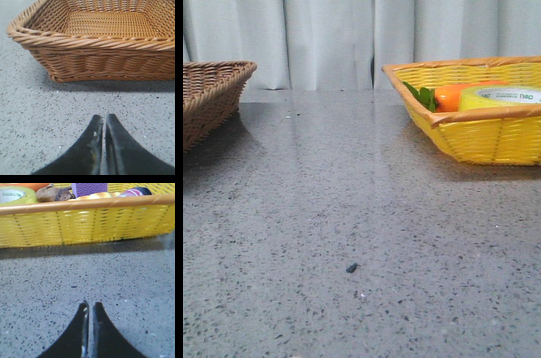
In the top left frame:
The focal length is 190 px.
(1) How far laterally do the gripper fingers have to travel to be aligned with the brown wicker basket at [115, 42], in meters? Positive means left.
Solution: -0.012
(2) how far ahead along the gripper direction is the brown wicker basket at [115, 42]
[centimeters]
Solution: 7.3
